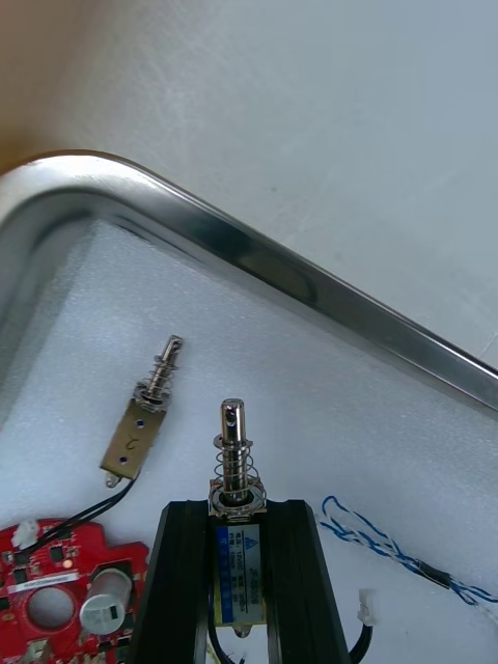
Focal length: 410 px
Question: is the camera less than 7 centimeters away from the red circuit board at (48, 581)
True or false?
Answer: false

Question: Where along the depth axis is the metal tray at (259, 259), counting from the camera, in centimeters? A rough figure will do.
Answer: 12 centimeters

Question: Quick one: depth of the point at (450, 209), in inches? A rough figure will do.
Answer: 6 inches

